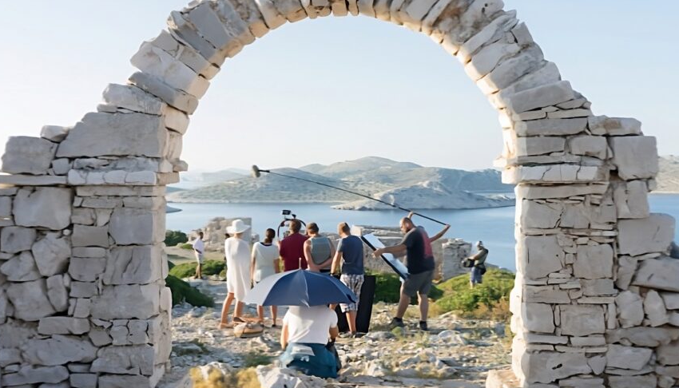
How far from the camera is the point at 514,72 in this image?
5396 millimetres

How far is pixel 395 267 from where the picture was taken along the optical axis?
31.9 ft

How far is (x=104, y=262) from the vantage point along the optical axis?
5.59m

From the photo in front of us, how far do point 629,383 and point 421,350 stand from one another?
2978mm

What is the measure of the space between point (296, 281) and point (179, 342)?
9.06ft

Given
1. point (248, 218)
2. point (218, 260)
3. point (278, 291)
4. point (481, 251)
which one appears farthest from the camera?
point (248, 218)

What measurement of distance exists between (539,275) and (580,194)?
0.76 metres

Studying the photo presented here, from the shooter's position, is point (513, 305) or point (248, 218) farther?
point (248, 218)

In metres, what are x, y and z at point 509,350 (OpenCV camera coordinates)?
(2.20, 2.03, 8.32)

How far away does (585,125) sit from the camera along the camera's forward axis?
535cm

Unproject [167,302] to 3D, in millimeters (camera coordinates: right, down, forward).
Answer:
(-1582, 996, 5947)

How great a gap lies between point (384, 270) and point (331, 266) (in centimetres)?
878

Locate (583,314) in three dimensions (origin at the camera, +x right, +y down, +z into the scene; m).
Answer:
(2.05, 1.02, 5.38)

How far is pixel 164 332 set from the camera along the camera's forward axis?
19.4ft

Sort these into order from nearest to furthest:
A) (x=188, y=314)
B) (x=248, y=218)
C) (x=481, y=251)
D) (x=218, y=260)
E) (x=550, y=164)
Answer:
1. (x=550, y=164)
2. (x=188, y=314)
3. (x=481, y=251)
4. (x=218, y=260)
5. (x=248, y=218)

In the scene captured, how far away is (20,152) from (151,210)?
4.04ft

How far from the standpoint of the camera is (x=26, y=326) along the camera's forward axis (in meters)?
5.67

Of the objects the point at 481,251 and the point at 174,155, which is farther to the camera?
the point at 481,251

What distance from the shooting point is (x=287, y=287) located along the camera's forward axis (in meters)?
6.81

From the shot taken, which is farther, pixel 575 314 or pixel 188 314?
pixel 188 314

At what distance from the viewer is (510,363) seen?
7760 mm

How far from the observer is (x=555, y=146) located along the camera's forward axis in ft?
17.6

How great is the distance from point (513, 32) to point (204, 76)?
2.74 metres
